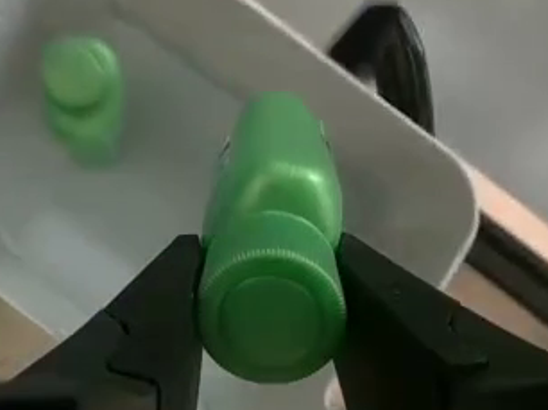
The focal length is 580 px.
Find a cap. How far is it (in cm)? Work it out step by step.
Location: (271, 299)
Opposite edges: (271, 212), (271, 382)
Size in pixels = 382 - 212 = 170 px
Real size ≈ 2.6 cm
Depth = focal length · real size / size in pixels = 580 · 2.6 / 170 = 8.9 cm
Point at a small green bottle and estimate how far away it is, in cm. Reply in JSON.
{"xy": [81, 59], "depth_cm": 23.4}
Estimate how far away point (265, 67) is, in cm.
23.9
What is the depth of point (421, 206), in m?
0.225
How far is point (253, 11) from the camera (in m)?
0.210
